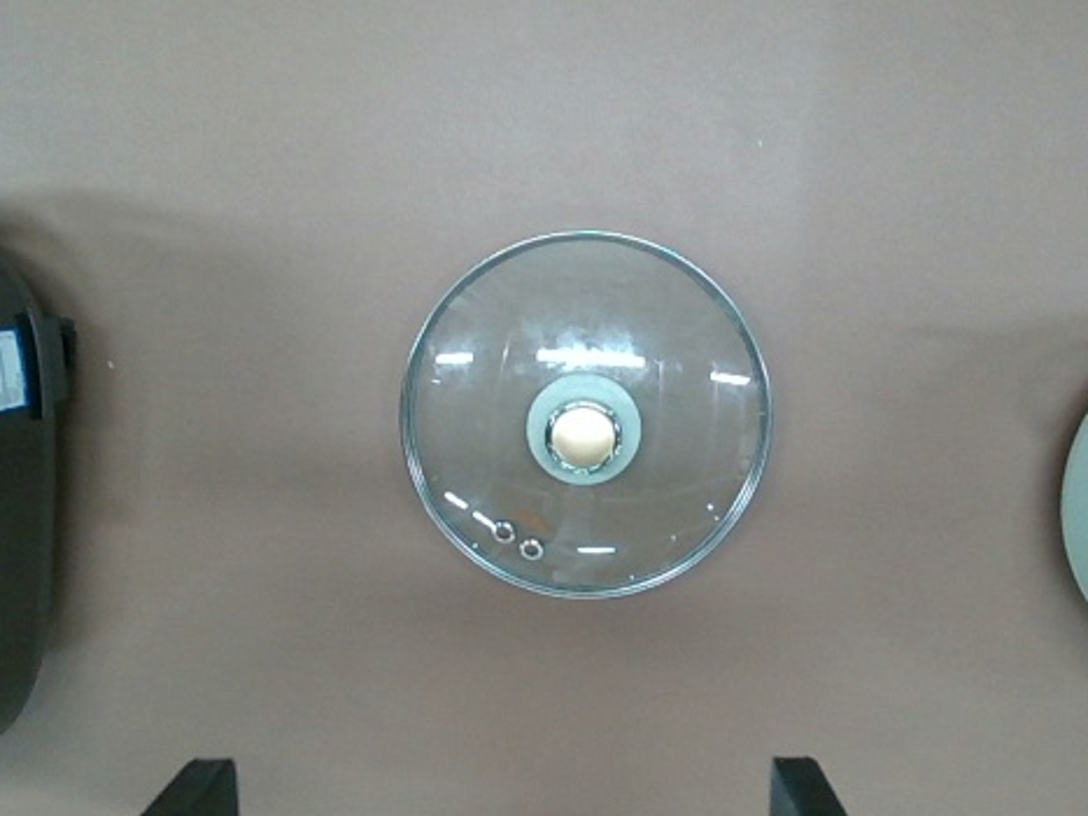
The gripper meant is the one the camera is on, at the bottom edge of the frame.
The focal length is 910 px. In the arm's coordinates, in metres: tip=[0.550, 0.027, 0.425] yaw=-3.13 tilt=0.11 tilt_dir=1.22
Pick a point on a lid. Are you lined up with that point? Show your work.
Lid: pixel (585, 397)
Going straight down, the gripper lands at: (572, 419)
Error right in the image ≈ 0.007 m
Error up in the image ≈ 0.009 m
Image right, in the arm's axes = (cos(yaw), sin(yaw)) = (cos(-3.13), sin(-3.13)) = (-1.000, -0.012)
Image up, in the arm's axes = (-sin(yaw), cos(yaw)) = (0.012, -1.000)
Move = error right × image right + error up × image up = 0.007 × (-1.000, -0.012) + 0.009 × (0.012, -1.000) = (-0.007, -0.009) m
New position = tip + move = (0.550, 0.027) + (-0.007, -0.009) = (0.543, 0.018) m
Length of the move = √((-0.007)² + (-0.009)²) = 0.011 m
Lined up (within 0.02 m)? 0.011 < 0.02, so yes
